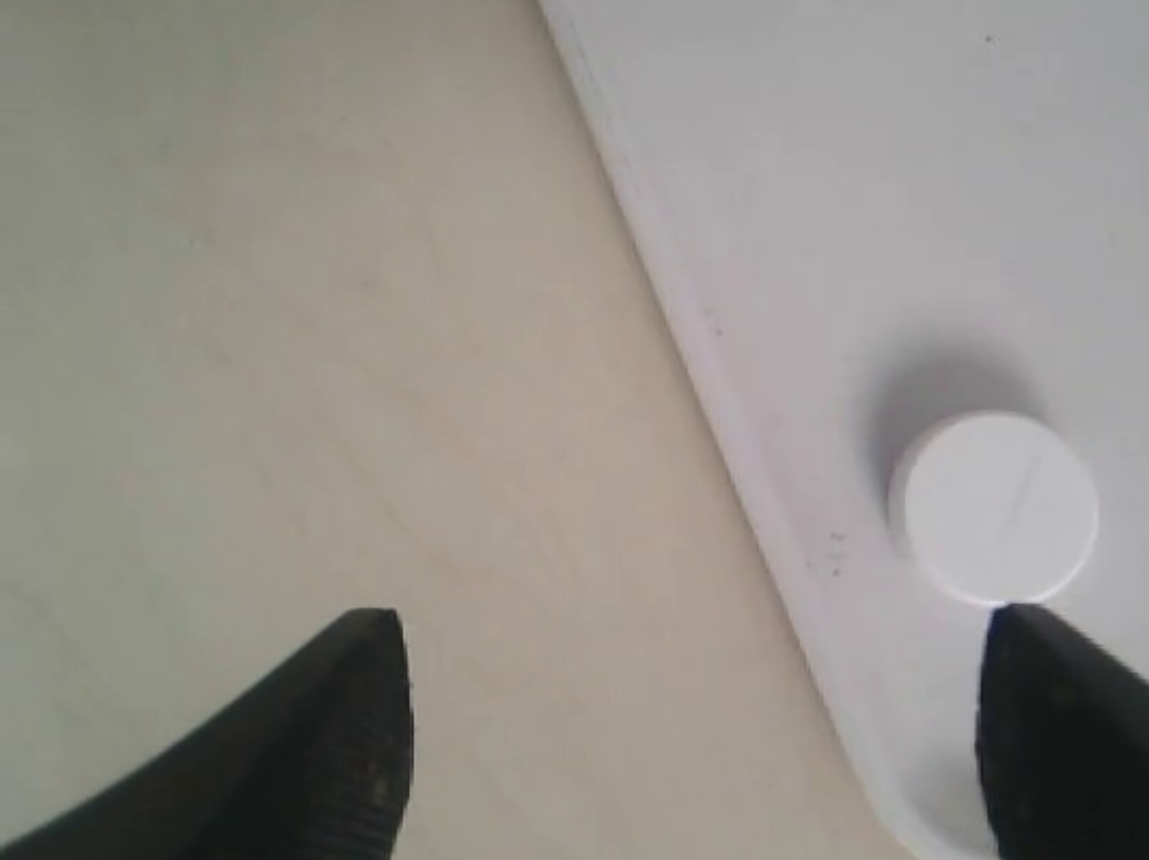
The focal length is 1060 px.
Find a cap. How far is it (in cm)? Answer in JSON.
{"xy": [994, 511], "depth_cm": 20.8}
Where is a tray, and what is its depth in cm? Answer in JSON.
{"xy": [1119, 149], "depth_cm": 22.9}
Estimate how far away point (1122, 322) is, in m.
0.224
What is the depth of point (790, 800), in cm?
21.3
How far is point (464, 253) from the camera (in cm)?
23.2
